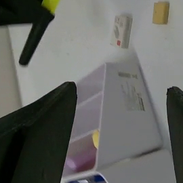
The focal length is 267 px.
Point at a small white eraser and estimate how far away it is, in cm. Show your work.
Location: (122, 30)
Edge pixels: (119, 47), (124, 13)
Size in the image = √((124 − 119)² + (47 − 13)²) = 34 px
Physical size ≈ 5.9 cm
Depth = focal length × physical size / size in the image = 267 × 5.9 / 34 = 46.3 cm
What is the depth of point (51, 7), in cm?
29.1
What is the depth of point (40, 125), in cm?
9.4
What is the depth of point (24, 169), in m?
0.081
